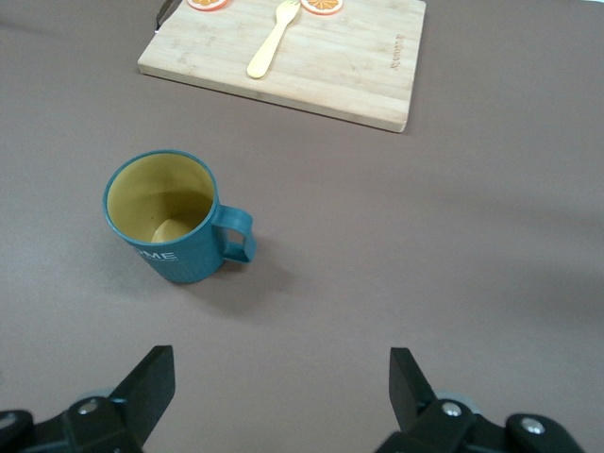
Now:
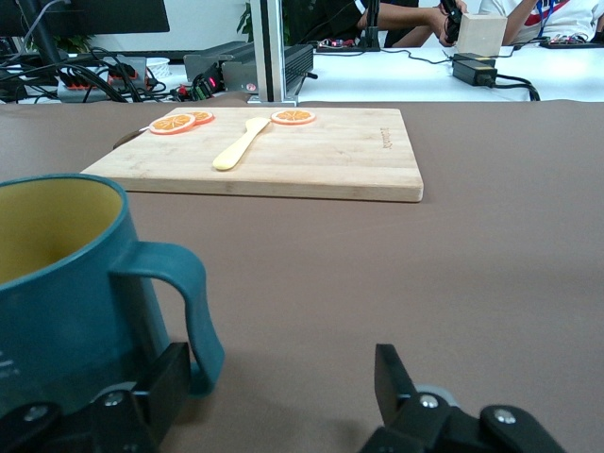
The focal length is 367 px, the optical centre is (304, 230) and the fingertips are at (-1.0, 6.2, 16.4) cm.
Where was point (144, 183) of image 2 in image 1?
[192, 79]
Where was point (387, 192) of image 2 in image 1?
[378, 122]
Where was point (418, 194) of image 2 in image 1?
[400, 128]
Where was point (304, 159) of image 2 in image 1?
[321, 73]
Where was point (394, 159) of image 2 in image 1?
[394, 85]
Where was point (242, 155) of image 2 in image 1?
[271, 60]
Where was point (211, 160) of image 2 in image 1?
[246, 63]
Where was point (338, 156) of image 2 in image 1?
[350, 73]
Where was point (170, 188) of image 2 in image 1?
[212, 87]
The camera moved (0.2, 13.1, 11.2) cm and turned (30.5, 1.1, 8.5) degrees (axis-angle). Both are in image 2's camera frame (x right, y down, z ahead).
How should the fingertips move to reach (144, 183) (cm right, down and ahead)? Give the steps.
Match in image 1: (192, 79)
Lens distortion: small
With the camera's turn undone = (192, 79) rotated by (-30.5, -1.1, -8.5) degrees = (185, 299)
Parallax in y = 299 − 183 = 116 px
Pixels from centre = 299 − 230 = 69 px
Depth = (focal length × move down − pixels from centre × move ahead) ÷ parallax = (367 × 13.1 − 69 × 11.2) ÷ 116 = (4807.7 − 772.8) ÷ 116 = 4034.9 ÷ 116 = 34.8 cm
Right of the camera = (x − centre x) × depth ÷ focal length = (144 − 304) × 34.8 ÷ 367 = -15.2 cm
Down from the camera = (y − centre y) × depth ÷ focal length = (183 − 230) × 34.8 ÷ 367 = -4.5 cm
Offset = (right, down, depth) − fingertips = (-15.2, -4.5, 34.8) − (-1.0, 6.2, 16.4) = (-14.2, -10.7, 18.4) cm
Would the fingertips close on that exact spot? no
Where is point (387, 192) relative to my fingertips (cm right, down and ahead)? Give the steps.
Match in image 1: (378, 122)
Lens distortion: small
With the camera's turn undone = (378, 122) rotated by (-30.5, -1.1, -8.5) degrees = (368, 312)
Parallax in y = 312 − 192 = 120 px
Pixels from centre = 312 − 230 = 82 px
Depth = (focal length × move down − pixels from centre × move ahead) ÷ parallax = (367 × 13.1 − 82 × 11.2) ÷ 120 = (4807.7 − 918.4) ÷ 120 = 3889.3 ÷ 120 = 32.4 cm
Right of the camera = (x − centre x) × depth ÷ focal length = (387 − 304) × 32.4 ÷ 367 = 7.3 cm
Down from the camera = (y − centre y) × depth ÷ focal length = (192 − 230) × 32.4 ÷ 367 = -3.4 cm
Offset = (right, down, depth) − fingertips = (7.3, -3.4, 32.4) − (-1.0, 6.2, 16.4) = (8.3, -9.6, 16.0) cm
Would the fingertips close on that exact spot? no
